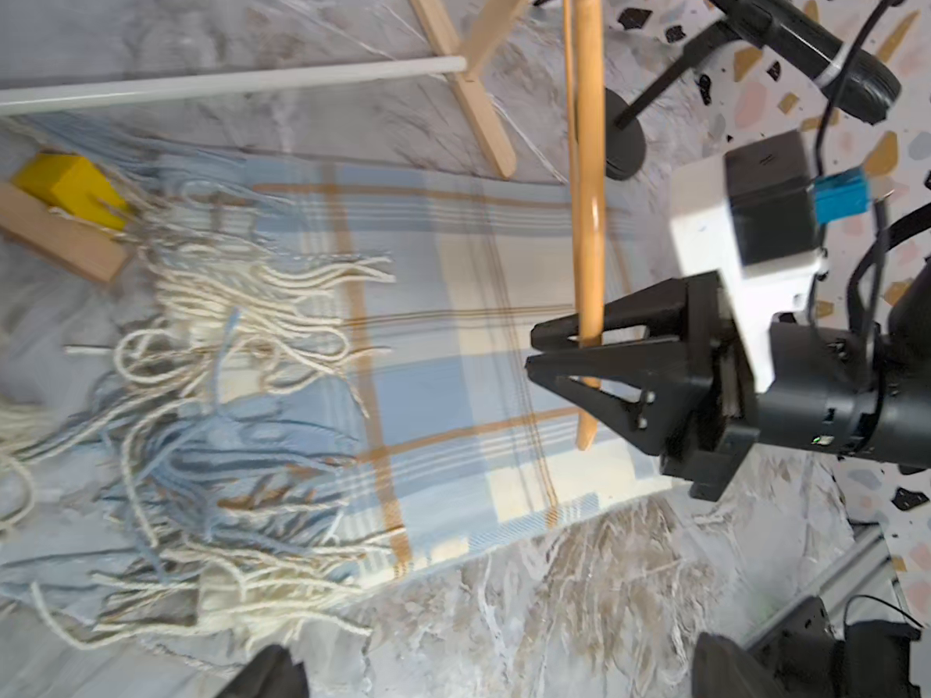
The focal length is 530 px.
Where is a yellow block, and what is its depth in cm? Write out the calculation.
Position in the image: (68, 186)
Opposite edges: (64, 213), (88, 159)
Size in the image = sqrt((88 - 64)^2 + (213 - 159)^2) = 59 px
Real size ≈ 3.4 cm
Depth = focal length * real size / size in the image = 530 * 3.4 / 59 = 30.5 cm
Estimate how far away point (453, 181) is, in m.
0.470
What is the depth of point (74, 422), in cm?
30.3
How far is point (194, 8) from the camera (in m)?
0.405
